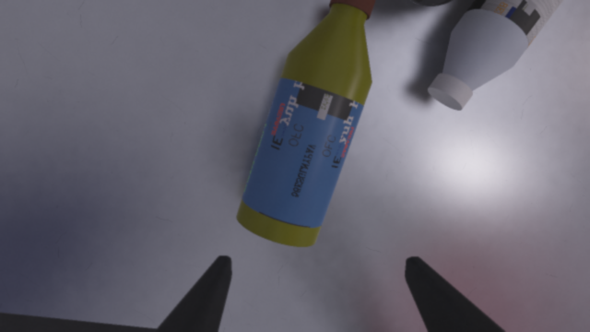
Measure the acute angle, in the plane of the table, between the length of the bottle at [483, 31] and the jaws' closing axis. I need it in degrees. approx. 55°
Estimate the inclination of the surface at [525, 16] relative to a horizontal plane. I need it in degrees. approx. 0°
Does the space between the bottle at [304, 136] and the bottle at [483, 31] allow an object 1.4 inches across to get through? yes
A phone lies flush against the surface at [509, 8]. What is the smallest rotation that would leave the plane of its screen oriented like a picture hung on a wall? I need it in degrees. approx. 64°
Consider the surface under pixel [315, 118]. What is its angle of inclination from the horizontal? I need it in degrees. approx. 7°
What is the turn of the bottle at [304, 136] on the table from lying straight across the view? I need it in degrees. approx. 71°
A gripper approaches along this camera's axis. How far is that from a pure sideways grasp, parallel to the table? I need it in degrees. approx. 78°
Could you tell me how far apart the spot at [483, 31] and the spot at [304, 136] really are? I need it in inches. approx. 5.7 inches
